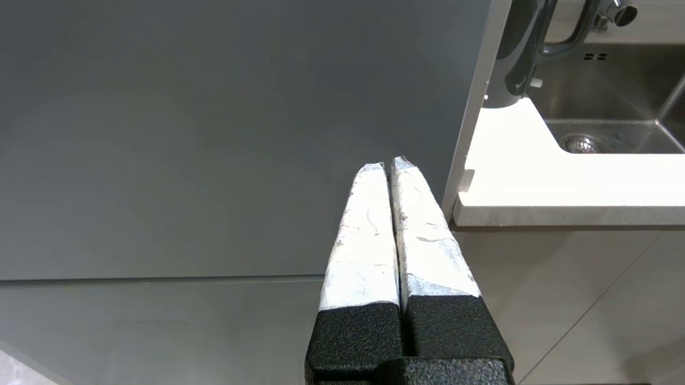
Looking through the camera, the spot at pixel (164, 363) is about 67 cm away.
From the camera's viewpoint, the closer of the spot at pixel (256, 128) and the kettle @ (519, 43) is the spot at pixel (256, 128).
Comparing the spot at pixel (161, 357) with the spot at pixel (16, 92), the nearer to the camera is the spot at pixel (16, 92).
Comparing the spot at pixel (660, 209) and the spot at pixel (607, 7), the smaller distance from the camera belongs to the spot at pixel (660, 209).
The spot at pixel (161, 357) lies at a distance from the kettle @ (519, 43) of about 76 cm.
The range from the camera to the spot at pixel (539, 360) is 91 cm.
